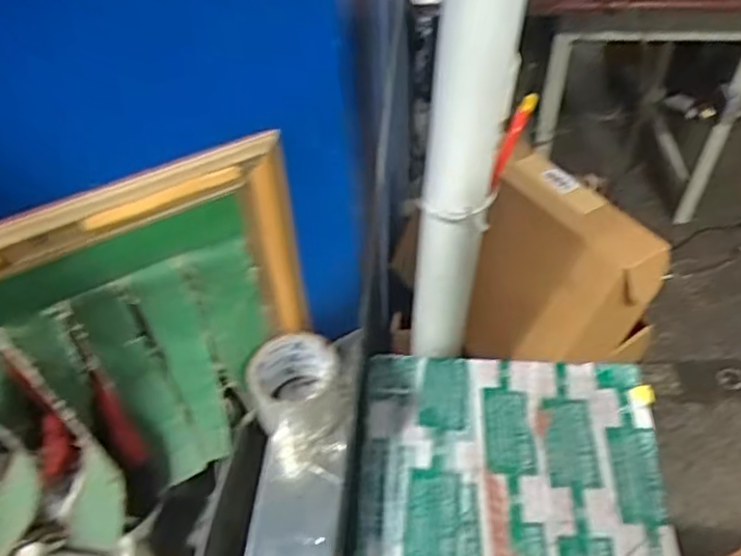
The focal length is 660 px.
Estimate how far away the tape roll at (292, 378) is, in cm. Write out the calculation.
Edge pixels: (274, 337), (274, 434)
Real size ≈ 9.7 cm
Size in pixels = 434 − 337 = 97 px
Distance from the camera = focal length × real size / size in pixels = 660 × 9.7 / 97 = 66.0 cm
